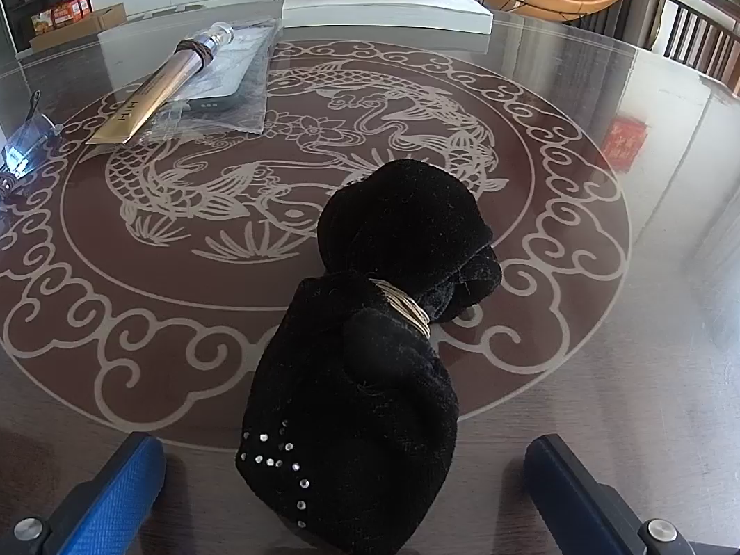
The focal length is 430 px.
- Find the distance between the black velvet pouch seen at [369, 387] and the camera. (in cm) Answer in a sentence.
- The black velvet pouch seen at [369, 387] has a depth from the camera of 8.9 cm.
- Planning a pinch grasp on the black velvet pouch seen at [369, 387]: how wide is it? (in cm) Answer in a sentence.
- To grasp the black velvet pouch seen at [369, 387], the gripper must open about 4.2 cm.
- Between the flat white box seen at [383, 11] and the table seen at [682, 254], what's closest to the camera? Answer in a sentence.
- Looking at the flat white box seen at [383, 11] and the table seen at [682, 254], what sits nearer the lens is the table.
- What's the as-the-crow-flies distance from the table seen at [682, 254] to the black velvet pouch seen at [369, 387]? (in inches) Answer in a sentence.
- The real-world distance between the table seen at [682, 254] and the black velvet pouch seen at [369, 387] is approximately 7.5 in.
